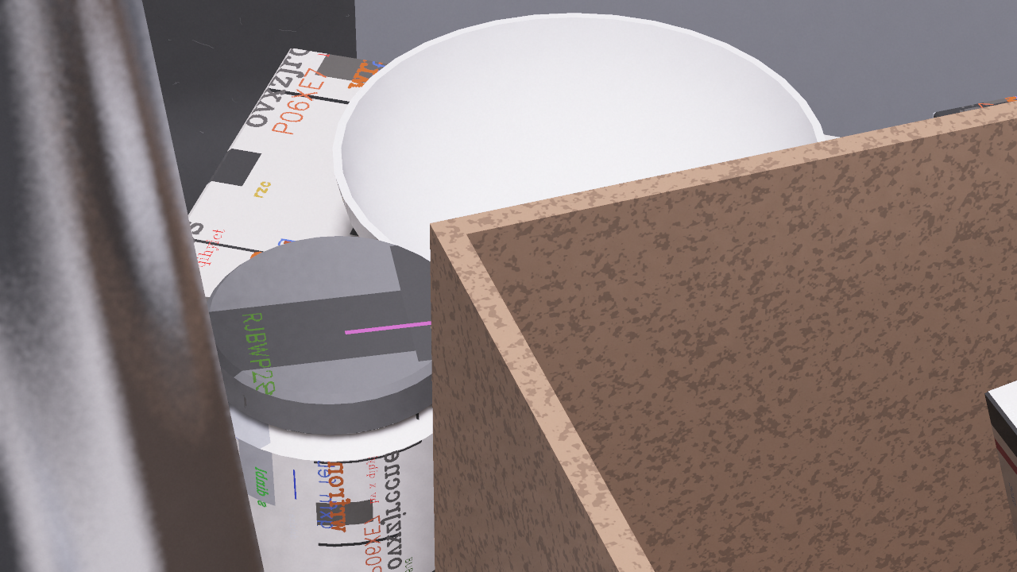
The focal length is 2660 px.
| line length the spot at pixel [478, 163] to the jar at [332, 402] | 28.9 centimeters. |
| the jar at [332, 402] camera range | 72.5 centimeters. |
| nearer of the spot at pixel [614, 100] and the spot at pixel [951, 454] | The spot at pixel [951, 454]. |
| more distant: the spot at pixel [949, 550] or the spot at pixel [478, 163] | The spot at pixel [478, 163]. |
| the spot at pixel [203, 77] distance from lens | 238.0 centimeters. |
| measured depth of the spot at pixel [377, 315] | 75.2 centimeters. |
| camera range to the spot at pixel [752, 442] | 71.1 centimeters. |
